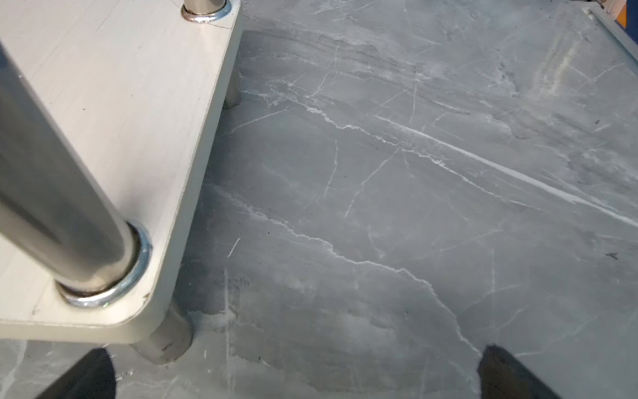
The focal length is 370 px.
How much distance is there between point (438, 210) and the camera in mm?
214

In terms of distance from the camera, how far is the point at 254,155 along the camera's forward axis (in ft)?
0.778

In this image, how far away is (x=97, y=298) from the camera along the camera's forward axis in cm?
11.4

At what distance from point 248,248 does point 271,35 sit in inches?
7.75

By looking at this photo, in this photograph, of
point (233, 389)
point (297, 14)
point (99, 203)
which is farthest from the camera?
point (297, 14)

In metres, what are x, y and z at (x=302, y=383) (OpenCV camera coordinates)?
(-0.008, 0.072, 0.166)

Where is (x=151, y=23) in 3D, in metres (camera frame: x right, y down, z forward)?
(-0.101, -0.099, 0.208)

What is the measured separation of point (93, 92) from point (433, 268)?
0.618 ft

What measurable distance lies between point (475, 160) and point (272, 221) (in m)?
0.130

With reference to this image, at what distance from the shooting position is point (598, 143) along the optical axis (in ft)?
0.793

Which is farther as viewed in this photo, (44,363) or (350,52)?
(350,52)

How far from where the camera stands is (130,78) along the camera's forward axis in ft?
0.585

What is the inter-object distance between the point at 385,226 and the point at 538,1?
283 millimetres

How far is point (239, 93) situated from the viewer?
0.869ft

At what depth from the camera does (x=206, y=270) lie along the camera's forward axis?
0.633ft

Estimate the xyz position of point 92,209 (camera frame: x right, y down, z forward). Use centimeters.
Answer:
(-6.2, 0.2, 9.9)

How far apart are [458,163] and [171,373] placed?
0.188 m

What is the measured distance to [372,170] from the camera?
0.230 m

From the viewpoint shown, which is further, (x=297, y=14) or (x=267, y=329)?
(x=297, y=14)

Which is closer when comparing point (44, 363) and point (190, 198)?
point (190, 198)

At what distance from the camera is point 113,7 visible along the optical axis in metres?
0.220

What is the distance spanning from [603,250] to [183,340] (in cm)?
20.9

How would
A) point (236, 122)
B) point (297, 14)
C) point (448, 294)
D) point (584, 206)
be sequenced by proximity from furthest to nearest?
1. point (297, 14)
2. point (236, 122)
3. point (584, 206)
4. point (448, 294)
